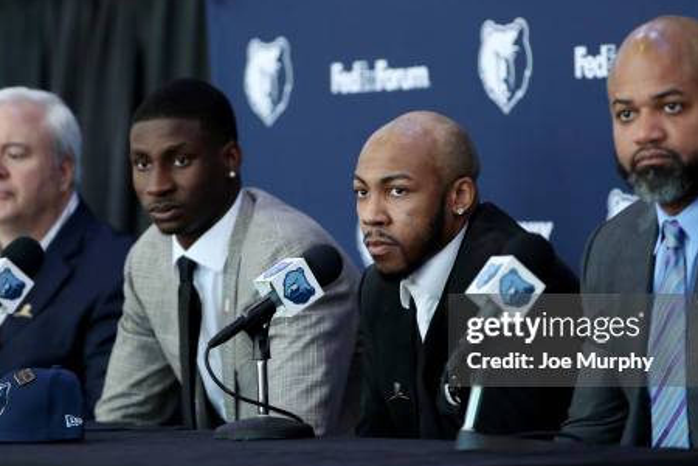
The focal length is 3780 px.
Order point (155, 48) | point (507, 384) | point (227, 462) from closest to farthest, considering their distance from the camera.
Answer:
1. point (227, 462)
2. point (507, 384)
3. point (155, 48)

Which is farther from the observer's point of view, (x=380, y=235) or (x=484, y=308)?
(x=380, y=235)

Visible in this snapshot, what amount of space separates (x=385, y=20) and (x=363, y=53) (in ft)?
0.45

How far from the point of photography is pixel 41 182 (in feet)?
33.4

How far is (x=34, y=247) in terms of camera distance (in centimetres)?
736

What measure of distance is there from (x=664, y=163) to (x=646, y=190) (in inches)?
2.8

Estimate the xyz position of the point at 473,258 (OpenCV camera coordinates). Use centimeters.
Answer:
(26, 5, 787)

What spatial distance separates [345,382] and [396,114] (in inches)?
42.7

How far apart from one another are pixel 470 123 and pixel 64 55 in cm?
495

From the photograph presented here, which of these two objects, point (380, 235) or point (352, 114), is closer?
point (380, 235)

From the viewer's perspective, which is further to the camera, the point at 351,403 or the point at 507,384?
the point at 351,403

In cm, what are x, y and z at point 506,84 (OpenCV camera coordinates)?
(37, -35, 887)

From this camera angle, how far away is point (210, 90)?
351 inches

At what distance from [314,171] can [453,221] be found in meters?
1.82

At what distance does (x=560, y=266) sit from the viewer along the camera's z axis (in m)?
8.08

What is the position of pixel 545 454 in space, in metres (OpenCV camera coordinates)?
(0.27, 0.31, 5.27)

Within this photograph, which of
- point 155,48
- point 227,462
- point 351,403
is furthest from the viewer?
point 155,48

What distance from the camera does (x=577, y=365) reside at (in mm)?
7323

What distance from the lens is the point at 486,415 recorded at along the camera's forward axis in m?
7.51

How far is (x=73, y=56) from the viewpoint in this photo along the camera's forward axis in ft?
45.1

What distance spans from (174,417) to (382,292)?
106cm

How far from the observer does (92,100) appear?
13496 mm

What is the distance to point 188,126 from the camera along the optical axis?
8689mm
